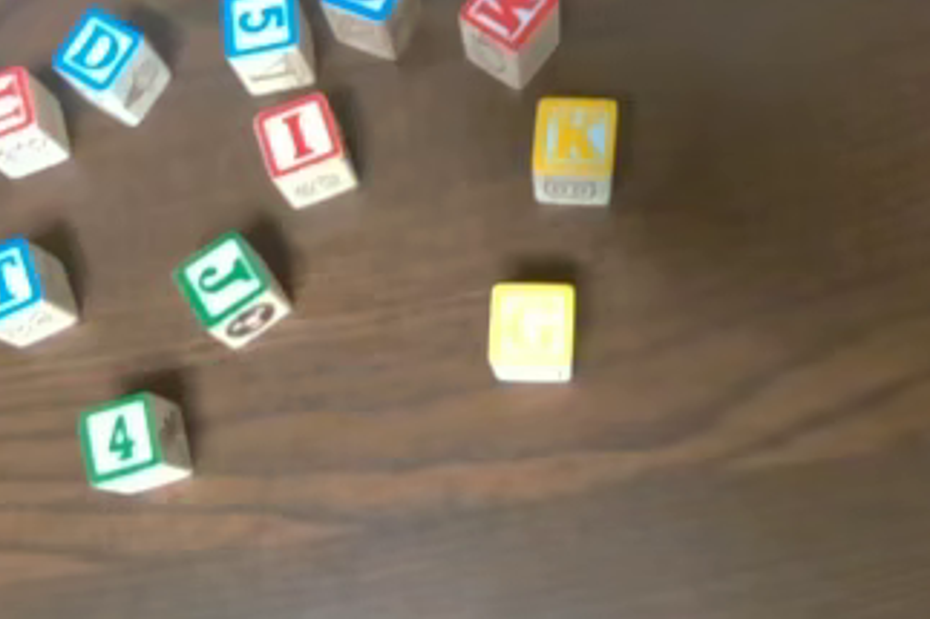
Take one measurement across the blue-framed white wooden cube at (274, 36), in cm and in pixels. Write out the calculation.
True size: about 3.4 cm
Endpoints: (224, 47), (306, 29)
Apparent size = sqrt((306 - 224)^2 + (47 - 29)^2) = 84 px
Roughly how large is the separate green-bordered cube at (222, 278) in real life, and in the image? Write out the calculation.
True size: about 3.9 cm
Endpoints: (202, 248), (258, 332)
Apparent size = sqrt((258 - 202)^2 + (332 - 248)^2) = 101 px
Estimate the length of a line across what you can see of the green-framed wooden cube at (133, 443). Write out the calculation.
True size: about 3.7 cm
Endpoints: (85, 453), (184, 433)
Apparent size = sqrt((184 - 85)^2 + (453 - 433)^2) = 101 px
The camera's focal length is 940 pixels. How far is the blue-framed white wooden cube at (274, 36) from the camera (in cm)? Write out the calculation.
Depth = focal length * true size / apparent size = 940 * 3.4 / 84 = 38.0 cm
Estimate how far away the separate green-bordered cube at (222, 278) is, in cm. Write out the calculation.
Depth = focal length * true size / apparent size = 940 * 3.9 / 101 = 36.3 cm
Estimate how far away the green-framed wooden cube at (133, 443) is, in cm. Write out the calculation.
Depth = focal length * true size / apparent size = 940 * 3.7 / 101 = 34.4 cm
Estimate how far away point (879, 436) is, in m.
0.348
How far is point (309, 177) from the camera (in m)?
0.371
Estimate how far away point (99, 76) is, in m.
0.381
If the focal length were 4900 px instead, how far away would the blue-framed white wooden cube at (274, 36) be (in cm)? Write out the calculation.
Depth = focal length * true size / apparent size = 4900 * 3.4 / 84 = 198.3 cm
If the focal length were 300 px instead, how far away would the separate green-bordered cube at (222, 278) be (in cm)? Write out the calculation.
Depth = focal length * true size / apparent size = 300 * 3.9 / 101 = 11.6 cm
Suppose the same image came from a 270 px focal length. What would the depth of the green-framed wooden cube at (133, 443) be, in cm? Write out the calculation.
Depth = focal length * true size / apparent size = 270 * 3.7 / 101 = 9.9 cm
